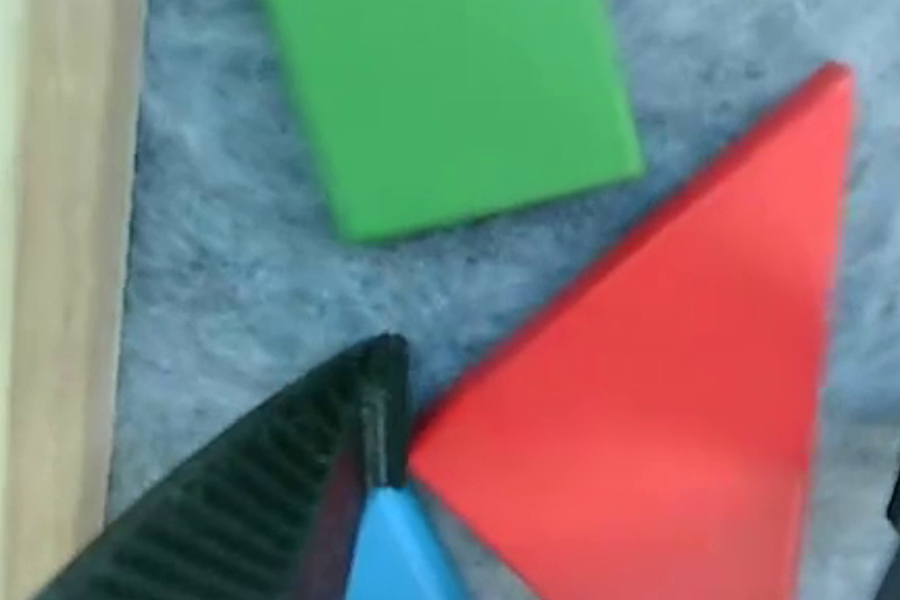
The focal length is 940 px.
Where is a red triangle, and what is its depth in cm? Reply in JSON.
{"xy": [623, 448], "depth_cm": 11.0}
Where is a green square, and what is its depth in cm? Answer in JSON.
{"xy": [438, 19], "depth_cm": 9.8}
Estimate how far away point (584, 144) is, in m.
0.10
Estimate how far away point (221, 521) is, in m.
0.09
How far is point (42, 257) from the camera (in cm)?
10.6
